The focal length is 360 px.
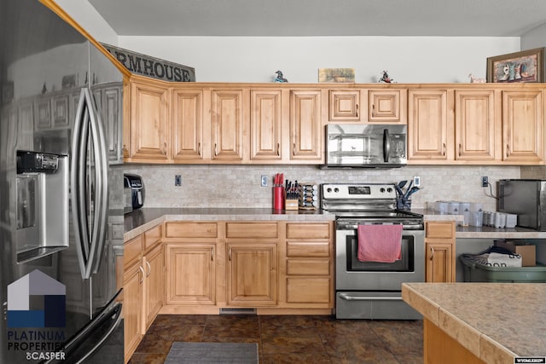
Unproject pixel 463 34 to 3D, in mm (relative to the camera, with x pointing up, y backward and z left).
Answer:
(1574, -3787, -2033)

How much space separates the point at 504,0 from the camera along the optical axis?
3.10m

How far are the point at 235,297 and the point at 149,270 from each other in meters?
0.87

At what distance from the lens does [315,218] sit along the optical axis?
3.22 m

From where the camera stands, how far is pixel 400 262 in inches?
125

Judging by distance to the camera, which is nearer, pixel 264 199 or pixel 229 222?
pixel 229 222

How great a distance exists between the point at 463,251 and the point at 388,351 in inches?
58.1

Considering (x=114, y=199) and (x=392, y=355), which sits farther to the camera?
(x=392, y=355)

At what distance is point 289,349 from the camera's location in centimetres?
261

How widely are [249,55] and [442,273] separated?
9.43 feet

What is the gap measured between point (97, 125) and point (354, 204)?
2.79 meters

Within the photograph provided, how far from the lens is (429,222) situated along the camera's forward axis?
126 inches

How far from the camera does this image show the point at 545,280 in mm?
3121

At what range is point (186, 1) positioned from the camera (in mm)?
3082

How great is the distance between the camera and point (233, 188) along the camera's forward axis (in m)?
3.79

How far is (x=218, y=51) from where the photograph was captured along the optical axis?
150 inches

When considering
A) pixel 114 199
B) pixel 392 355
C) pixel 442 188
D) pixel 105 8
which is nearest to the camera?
pixel 114 199

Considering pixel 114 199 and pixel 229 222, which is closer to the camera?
pixel 114 199

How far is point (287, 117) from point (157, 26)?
5.24 ft

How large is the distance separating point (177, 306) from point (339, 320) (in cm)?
147

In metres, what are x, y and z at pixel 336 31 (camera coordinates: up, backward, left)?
(1.57, -3.71, -0.66)

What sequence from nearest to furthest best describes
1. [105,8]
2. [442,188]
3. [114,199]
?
[114,199], [105,8], [442,188]

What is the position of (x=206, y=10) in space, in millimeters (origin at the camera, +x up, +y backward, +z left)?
(1567, -3244, 612)
